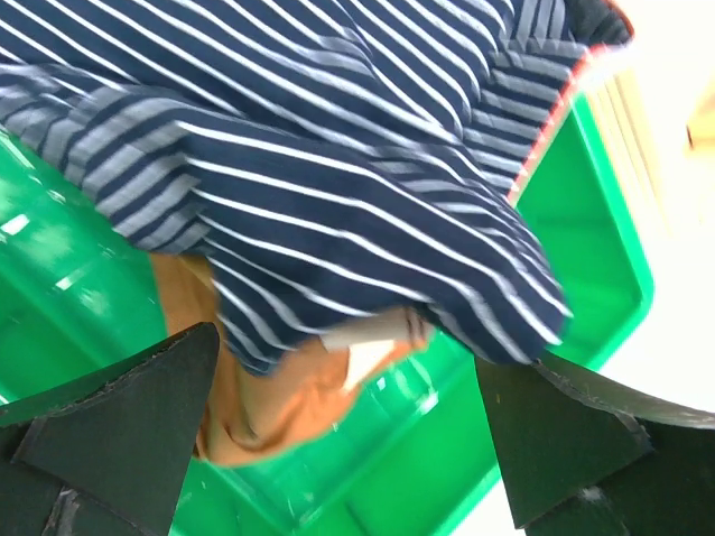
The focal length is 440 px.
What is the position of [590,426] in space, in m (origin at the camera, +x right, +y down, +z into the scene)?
(0.039, 0.027, 0.074)

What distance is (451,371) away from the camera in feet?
0.855

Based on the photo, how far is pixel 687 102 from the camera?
0.310m

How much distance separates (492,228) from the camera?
0.091 m

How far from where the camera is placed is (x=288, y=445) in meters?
0.180

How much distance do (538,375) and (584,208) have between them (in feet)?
0.528

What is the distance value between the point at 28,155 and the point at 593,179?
0.240 m

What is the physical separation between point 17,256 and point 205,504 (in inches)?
5.17

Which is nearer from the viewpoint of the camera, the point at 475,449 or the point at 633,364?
the point at 475,449

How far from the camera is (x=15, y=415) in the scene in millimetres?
72

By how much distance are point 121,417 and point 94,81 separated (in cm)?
8.2

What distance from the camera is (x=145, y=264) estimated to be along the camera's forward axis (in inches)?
7.29

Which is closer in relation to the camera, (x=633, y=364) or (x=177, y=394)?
(x=177, y=394)

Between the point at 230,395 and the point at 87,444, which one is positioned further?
the point at 230,395

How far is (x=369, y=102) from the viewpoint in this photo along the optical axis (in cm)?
11.2

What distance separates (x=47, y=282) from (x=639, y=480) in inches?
7.74

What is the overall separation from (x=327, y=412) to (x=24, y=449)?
141 mm

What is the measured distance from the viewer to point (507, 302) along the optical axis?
0.288 feet

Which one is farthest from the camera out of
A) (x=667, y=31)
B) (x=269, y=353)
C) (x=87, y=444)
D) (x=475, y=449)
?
(x=667, y=31)

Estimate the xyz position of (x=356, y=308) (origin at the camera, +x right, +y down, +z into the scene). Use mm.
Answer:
(0, 9, 93)

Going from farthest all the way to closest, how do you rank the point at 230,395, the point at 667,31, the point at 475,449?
the point at 667,31
the point at 475,449
the point at 230,395

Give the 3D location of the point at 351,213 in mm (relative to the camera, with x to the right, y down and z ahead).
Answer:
(-1, -11, 90)

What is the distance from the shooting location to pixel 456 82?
0.131 meters
